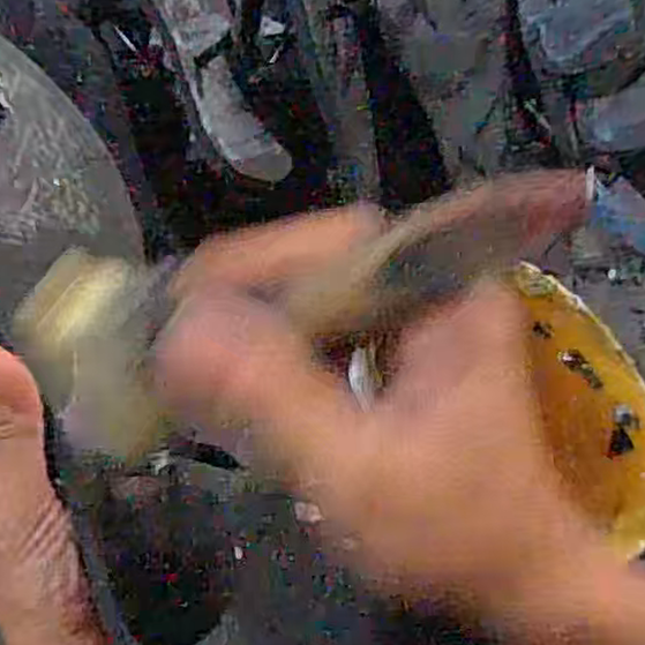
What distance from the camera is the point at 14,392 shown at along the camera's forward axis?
251 mm

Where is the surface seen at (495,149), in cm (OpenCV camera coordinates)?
(11.6, -11.7, 53.8)

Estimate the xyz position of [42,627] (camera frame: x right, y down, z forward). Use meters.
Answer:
(-0.095, 0.102, 0.261)

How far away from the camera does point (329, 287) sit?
214 millimetres

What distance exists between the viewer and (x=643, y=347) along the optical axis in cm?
56.2

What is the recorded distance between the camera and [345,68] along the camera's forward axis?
0.500 m

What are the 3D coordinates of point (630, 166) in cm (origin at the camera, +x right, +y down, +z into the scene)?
(22.0, -11.2, 57.5)

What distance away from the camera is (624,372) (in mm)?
464

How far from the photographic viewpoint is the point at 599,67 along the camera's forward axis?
0.538 metres

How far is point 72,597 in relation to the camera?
26.0cm

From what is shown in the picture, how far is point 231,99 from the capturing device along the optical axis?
0.450 m

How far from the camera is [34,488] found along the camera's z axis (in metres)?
0.258
